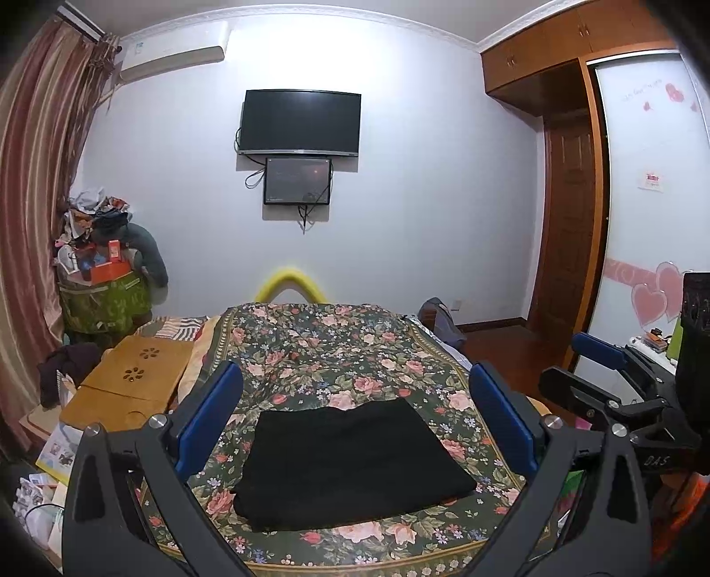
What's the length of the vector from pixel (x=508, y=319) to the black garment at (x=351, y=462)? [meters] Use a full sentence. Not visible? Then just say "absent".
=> The straight-line distance between pixel (x=508, y=319) and the black garment at (x=351, y=462) is 2.46 m.
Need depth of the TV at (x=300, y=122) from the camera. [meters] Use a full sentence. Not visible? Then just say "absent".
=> Relative to the camera, the TV at (x=300, y=122) sits at a depth of 1.40 m.
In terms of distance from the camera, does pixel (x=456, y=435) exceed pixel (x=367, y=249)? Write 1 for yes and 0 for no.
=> 0
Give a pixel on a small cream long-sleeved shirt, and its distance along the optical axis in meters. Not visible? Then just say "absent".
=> absent
